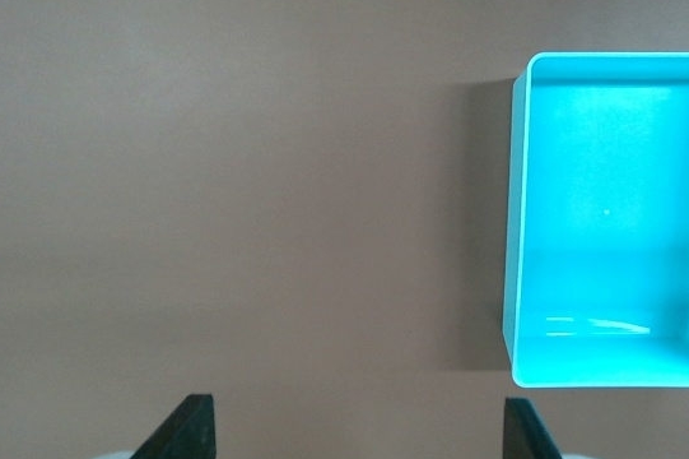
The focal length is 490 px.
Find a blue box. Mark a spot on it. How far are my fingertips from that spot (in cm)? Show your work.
Where the fingertips would meet: pixel (364, 408), depth ≈ 16.4 cm
Blue box: pixel (646, 156), depth ≈ 54.6 cm
Ahead = object depth - fingertip depth = 54.6 - 16.4 = 38.2 cm
Right of the fingertips ≈ 28.9 cm
Down from the fingertips ≈ -14.1 cm
Distance = √(ahead² + right² + down²) = √(38.2² + 28.9² + (-14.1)²) = 49.9 cm
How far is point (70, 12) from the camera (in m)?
0.53
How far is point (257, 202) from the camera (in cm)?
56.2
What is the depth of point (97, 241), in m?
0.57
